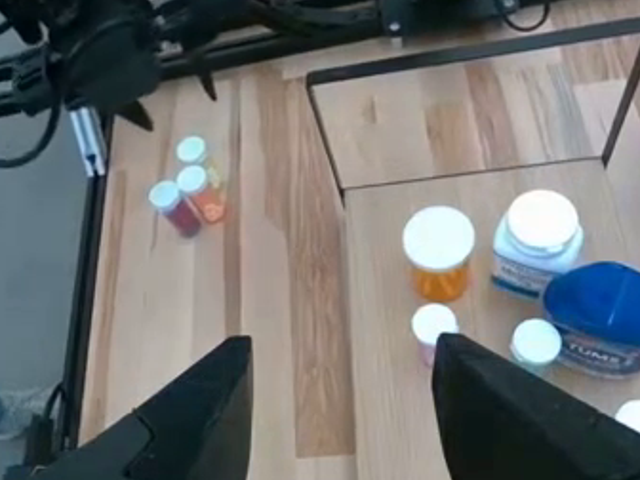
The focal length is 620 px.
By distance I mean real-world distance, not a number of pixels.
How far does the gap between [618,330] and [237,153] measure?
1.260ft

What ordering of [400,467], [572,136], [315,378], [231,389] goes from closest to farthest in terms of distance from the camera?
[231,389], [400,467], [315,378], [572,136]

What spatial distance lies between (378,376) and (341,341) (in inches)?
2.65

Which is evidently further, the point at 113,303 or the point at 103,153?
the point at 103,153

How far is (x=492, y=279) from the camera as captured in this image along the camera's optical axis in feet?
1.43

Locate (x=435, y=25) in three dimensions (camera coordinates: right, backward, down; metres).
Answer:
(0.109, -0.600, -0.204)

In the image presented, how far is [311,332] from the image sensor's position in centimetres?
50.4

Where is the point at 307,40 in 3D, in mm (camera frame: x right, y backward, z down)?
(-14, -638, -203)

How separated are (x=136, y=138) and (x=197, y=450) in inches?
24.31

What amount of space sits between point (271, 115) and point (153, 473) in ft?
1.90

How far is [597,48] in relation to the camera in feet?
1.90

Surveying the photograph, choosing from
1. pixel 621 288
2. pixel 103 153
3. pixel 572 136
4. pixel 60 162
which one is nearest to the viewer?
pixel 621 288

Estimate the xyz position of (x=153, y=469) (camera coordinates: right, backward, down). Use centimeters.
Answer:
(-1.7, -6.1, 2.3)

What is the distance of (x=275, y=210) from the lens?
567 millimetres

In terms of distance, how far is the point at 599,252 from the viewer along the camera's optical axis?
448 millimetres

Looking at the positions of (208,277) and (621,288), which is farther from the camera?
(208,277)

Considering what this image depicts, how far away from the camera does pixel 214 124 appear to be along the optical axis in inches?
24.74

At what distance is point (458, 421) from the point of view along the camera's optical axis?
0.310 feet

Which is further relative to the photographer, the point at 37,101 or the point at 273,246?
the point at 273,246

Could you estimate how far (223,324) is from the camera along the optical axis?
1.716 ft

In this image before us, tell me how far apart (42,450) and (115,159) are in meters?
0.30

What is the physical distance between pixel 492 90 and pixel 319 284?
0.800 ft

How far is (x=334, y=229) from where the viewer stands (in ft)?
1.79
